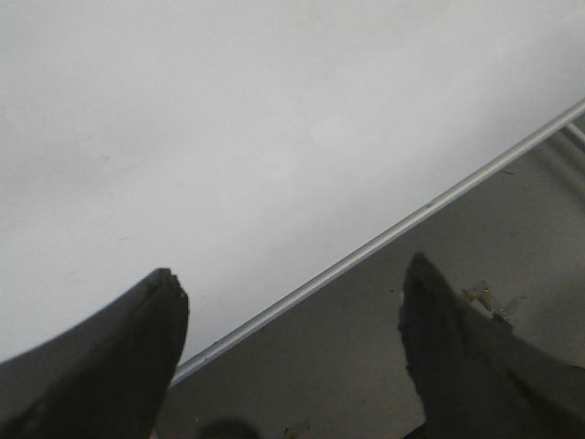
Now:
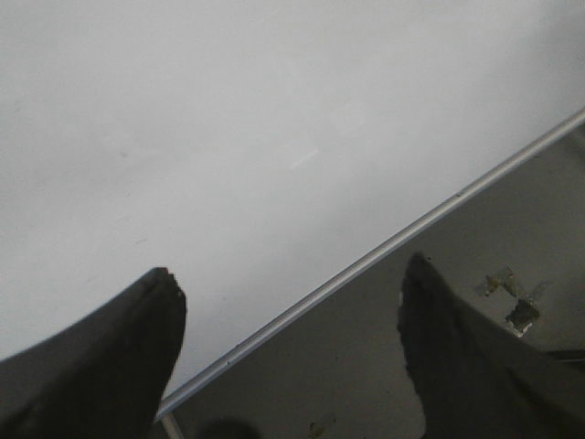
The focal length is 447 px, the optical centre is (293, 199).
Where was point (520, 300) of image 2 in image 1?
[494, 314]
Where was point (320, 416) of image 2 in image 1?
[295, 422]
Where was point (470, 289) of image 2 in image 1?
hidden
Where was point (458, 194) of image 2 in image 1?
[432, 206]
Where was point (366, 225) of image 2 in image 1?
[344, 231]
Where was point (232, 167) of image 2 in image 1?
[217, 170]
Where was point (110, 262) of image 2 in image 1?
[95, 256]
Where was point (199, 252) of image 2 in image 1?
[182, 251]
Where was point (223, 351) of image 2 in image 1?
[201, 348]
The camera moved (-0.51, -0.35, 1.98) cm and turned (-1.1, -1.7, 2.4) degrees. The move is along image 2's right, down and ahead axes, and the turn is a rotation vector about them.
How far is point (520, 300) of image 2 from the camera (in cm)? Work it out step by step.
Match in image 1: (494, 314)
Lens distortion: small
Corrected for the turn = (494, 314) rotated by (1.1, 1.7, -2.4) degrees = (514, 298)
Disparity in x = 514 − 520 = -6 px, too small to triangulate
Estimated depth ≈ 108.1 cm
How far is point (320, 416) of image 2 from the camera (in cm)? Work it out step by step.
Match in image 1: (295, 422)
Lens distortion: small
Corrected for the turn = (295, 422) rotated by (1.1, 1.7, -2.4) degrees = (317, 411)
Disparity in y = 411 − 416 = -5 px, too small to triangulate
Estimated depth ≈ 106.8 cm
